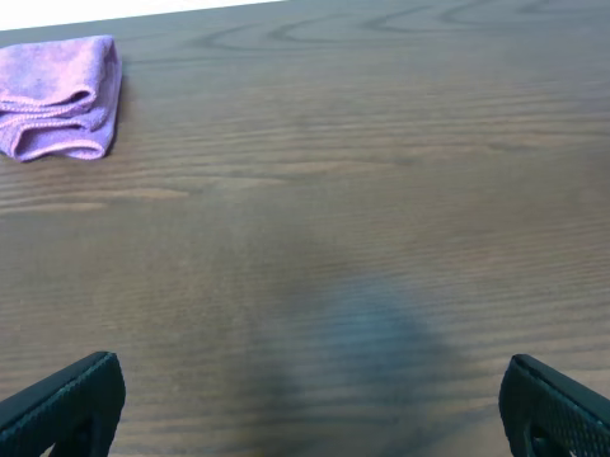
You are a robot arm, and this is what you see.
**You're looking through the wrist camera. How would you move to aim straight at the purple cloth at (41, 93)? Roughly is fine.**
22cm to the left, then 3cm up

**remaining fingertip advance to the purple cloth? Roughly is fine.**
27cm

